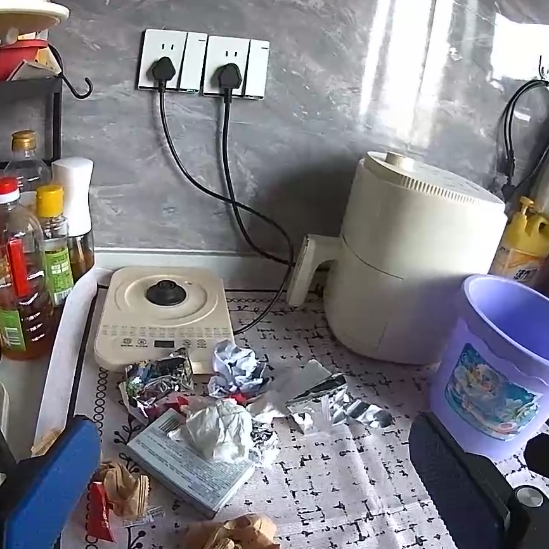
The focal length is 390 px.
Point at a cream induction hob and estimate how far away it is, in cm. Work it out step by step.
Pixel: (158, 315)
Edge pixels: (100, 317), (230, 321)
Size in the image = √((230 - 100)² + (321 - 317)²) = 130 px
True size ≈ 17.0 cm
Distance = focal length · true size / size in the image = 390 · 17.0 / 130 = 51.0 cm
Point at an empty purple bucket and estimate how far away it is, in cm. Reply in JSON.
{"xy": [513, 366], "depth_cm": 30.9}
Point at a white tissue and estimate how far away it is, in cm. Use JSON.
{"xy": [219, 432], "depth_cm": 33.3}
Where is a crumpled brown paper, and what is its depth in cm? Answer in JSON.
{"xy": [234, 543], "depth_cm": 26.0}
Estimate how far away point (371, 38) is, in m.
0.464
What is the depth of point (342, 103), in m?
0.521
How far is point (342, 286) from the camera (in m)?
0.518
